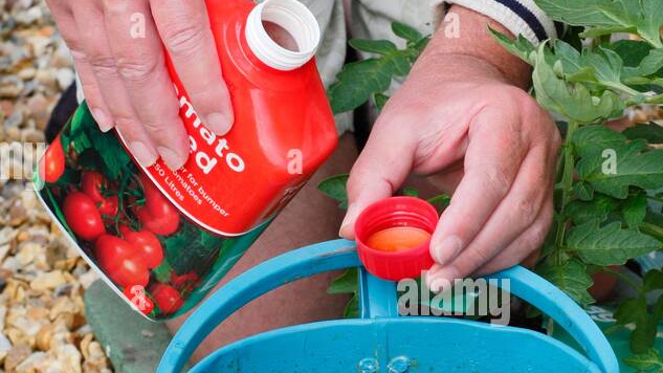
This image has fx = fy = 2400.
### Is the spot at column 140, row 341 or the spot at column 100, row 231 the nearer one?
spot at column 100, row 231

### camera to the watering can handle located at column 372, row 306 distance pls
(Unit: m)
1.36

### 2.7 m: is the red plastic bottle farther than that from the camera? Yes or no?
No

### distance the watering can handle located at column 372, row 306 and the red plastic bottle located at column 213, row 165
(Unit: m)
0.12

### Give me the range from the camera to the spot at column 110, row 30. (Unit: m)
1.34

### How far does the camera sit from the spot at column 510, row 198? (Unit: m)
1.34

